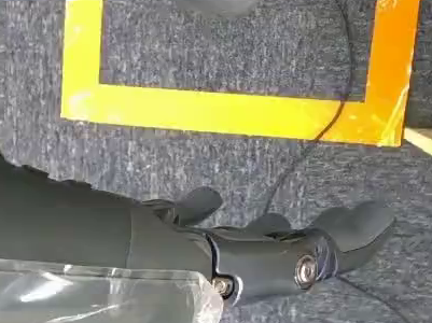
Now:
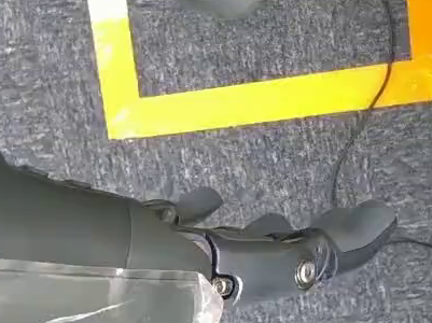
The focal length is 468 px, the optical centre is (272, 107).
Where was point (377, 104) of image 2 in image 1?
[323, 138]
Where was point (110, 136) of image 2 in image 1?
[62, 114]
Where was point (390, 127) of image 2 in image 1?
[331, 162]
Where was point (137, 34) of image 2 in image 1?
[108, 22]
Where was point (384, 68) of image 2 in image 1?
[336, 105]
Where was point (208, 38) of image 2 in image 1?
[176, 40]
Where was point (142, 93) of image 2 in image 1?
[102, 79]
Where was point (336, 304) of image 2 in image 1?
[247, 318]
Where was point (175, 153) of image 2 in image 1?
[122, 144]
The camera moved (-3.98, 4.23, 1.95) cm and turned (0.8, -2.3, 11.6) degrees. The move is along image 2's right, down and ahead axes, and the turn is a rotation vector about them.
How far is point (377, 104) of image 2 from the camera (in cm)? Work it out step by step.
Match in image 1: (323, 138)
Lens distortion: small
Corrected for the turn = (323, 138) rotated by (-0.8, 2.3, -11.6) degrees = (348, 132)
Shift in x = 348 - 377 = -29 px
Pixels from centre = 348 - 272 = 76 px
Depth = (focal length * move right - pixels from centre * move ahead) / shift = (468 * (-3.98) - 76 * 1.95) / (-29) = (-1862.64 - 148.2) / (-29) = -2010.84 / (-29) = 69.3 cm
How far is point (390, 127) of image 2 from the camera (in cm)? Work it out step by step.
Match in image 1: (331, 162)
Lens distortion: small
Corrected for the turn = (331, 162) rotated by (-0.8, 2.3, -11.6) degrees = (361, 154)
Shift in x = 361 - 390 = -29 px
Pixels from centre = 361 - 272 = 89 px
Depth = (focal length * move right - pixels from centre * move ahead) / shift = (468 * (-3.98) - 89 * 1.95) / (-29) = (-1862.64 - 173.55) / (-29) = -2036.19 / (-29) = 70.2 cm
